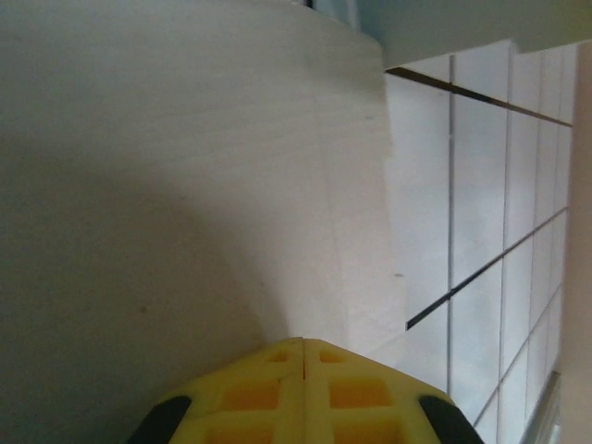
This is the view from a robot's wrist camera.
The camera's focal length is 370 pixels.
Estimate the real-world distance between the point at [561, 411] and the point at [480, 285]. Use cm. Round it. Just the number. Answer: 48
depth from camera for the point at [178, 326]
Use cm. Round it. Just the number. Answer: 7
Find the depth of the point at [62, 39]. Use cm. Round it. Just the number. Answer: 6
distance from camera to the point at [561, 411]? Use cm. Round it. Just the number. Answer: 53
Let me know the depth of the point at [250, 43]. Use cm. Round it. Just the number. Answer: 8
